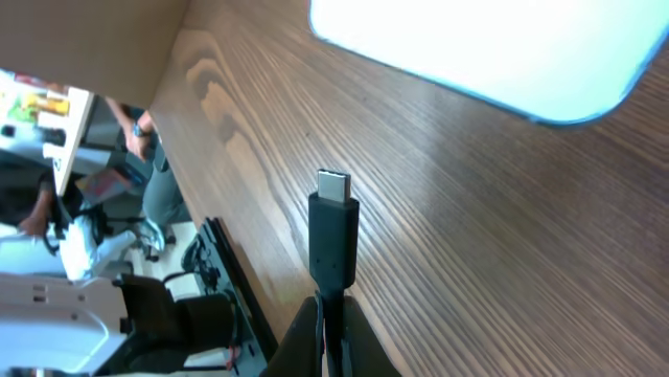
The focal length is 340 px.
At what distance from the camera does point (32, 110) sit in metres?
1.635

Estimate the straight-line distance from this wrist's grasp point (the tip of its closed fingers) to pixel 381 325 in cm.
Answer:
22.4

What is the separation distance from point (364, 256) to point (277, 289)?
13.3 cm

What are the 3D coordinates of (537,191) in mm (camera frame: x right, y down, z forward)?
(139, 2, 227)

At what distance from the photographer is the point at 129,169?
1.427 metres

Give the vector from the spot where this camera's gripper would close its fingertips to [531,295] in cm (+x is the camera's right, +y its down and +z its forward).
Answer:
(13.3, 3.7, 12.8)

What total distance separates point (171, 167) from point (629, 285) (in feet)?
2.104

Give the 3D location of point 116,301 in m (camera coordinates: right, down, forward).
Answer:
(-0.195, 0.103, 0.305)

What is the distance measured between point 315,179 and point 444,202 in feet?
0.505

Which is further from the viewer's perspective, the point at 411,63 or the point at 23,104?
the point at 23,104

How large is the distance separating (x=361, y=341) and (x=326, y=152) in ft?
0.994

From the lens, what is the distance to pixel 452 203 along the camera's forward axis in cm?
26.6

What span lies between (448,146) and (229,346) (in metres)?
0.321

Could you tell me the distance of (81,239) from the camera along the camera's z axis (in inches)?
80.27

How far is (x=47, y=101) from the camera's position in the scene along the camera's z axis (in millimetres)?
1643

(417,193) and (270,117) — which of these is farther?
(270,117)

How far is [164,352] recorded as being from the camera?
31.8 centimetres

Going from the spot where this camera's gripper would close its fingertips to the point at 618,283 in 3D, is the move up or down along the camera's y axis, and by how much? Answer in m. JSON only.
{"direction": "down", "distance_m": 0.020}

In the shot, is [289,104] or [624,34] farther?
[289,104]

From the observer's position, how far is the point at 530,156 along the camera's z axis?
232 millimetres

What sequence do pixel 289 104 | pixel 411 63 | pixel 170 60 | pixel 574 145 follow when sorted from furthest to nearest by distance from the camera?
pixel 170 60, pixel 289 104, pixel 574 145, pixel 411 63

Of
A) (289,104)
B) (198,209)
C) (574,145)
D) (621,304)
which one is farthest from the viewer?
(198,209)

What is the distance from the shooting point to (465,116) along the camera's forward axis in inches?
10.42

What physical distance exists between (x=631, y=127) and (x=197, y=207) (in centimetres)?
52.6

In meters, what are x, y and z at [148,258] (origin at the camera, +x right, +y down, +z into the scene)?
(-1.285, 0.495, 2.378)

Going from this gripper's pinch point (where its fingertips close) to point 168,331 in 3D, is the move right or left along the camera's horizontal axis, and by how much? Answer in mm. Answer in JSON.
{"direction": "left", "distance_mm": 158}

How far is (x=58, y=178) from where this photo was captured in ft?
5.905
